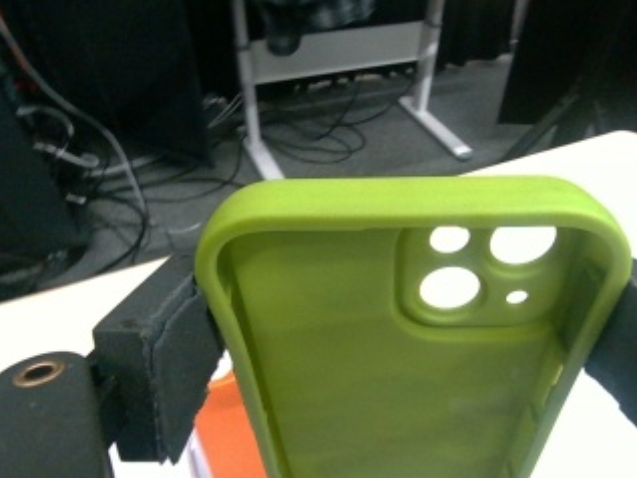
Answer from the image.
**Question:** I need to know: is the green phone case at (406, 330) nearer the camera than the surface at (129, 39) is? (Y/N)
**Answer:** Y

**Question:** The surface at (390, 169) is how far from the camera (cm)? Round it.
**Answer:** About 164 cm

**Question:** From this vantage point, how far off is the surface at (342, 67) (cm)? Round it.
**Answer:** About 169 cm

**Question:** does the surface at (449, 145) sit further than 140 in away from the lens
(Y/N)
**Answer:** N

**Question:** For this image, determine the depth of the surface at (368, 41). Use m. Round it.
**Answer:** About 1.66 m

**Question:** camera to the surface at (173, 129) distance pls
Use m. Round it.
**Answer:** About 1.44 m

